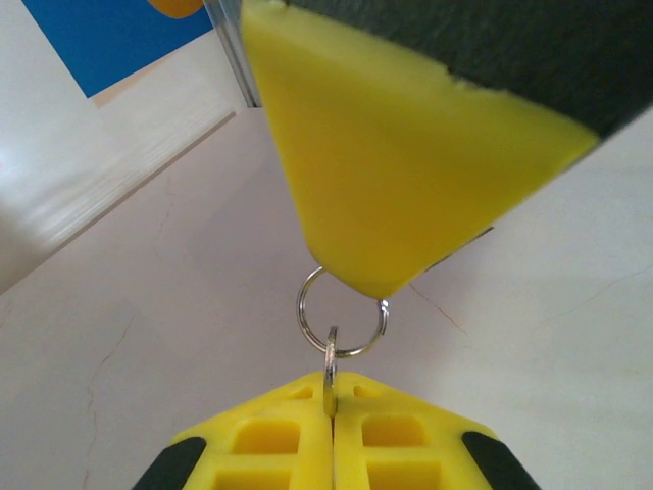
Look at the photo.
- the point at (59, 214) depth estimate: 0.506m.
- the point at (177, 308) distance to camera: 0.358m.
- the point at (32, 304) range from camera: 0.424m.
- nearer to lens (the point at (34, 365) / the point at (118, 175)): The point at (34, 365).
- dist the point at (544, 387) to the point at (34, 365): 0.403m.
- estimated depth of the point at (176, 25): 0.600m.
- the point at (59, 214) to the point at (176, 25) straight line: 0.328m.
